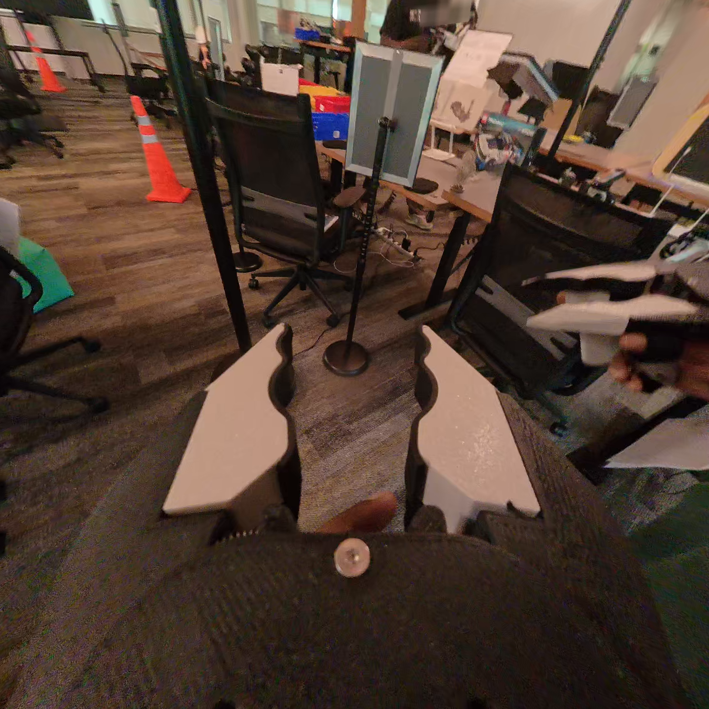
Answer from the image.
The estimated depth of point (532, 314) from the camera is 1015 millimeters.
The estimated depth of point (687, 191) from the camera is 1859 millimeters.
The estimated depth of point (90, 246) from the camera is 2068 millimeters.
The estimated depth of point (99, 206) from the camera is 2474 millimeters.
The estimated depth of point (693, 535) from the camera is 1061 millimeters.
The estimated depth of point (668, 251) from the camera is 968 millimeters.
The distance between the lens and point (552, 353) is 979 millimeters.
